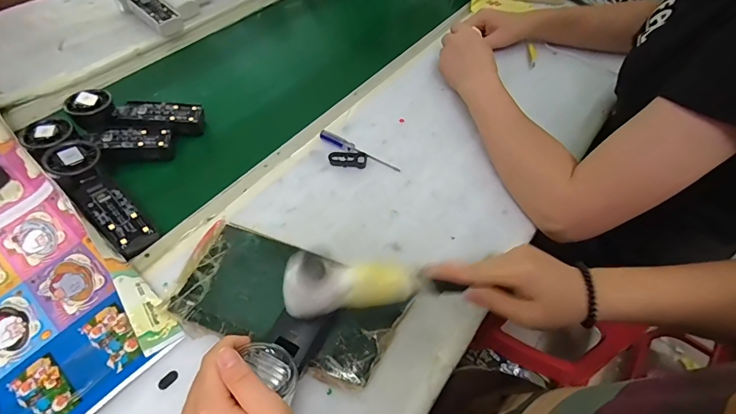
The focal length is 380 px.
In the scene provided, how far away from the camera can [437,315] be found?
0.384 m

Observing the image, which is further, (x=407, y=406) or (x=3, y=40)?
(x=3, y=40)

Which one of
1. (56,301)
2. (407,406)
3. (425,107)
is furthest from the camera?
(425,107)

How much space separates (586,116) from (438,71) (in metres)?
0.254

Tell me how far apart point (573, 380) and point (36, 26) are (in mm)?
1422

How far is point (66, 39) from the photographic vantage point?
2.132 ft

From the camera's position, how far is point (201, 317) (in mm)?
364

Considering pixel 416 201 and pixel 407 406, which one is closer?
pixel 407 406

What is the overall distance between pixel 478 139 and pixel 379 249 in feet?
0.743

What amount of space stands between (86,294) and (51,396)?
0.102m

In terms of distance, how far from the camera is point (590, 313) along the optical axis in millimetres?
318

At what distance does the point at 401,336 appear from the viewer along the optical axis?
367 millimetres

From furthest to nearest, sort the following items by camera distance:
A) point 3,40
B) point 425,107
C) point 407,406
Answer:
point 3,40, point 425,107, point 407,406

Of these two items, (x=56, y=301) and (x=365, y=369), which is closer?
(x=365, y=369)

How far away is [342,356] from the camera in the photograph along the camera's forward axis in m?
0.349

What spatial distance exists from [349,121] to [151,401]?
16.01 inches

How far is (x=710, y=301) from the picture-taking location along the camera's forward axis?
30.8cm

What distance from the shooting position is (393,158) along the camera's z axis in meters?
0.518

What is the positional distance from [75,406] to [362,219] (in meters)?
0.323

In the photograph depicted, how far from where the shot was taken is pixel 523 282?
0.325m

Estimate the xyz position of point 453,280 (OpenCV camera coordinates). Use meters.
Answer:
(0.077, 0.066, 0.338)

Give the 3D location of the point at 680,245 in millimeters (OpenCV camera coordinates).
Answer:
(455, 55, 548)

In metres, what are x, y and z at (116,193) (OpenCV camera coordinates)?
(-0.301, -0.017, 0.452)
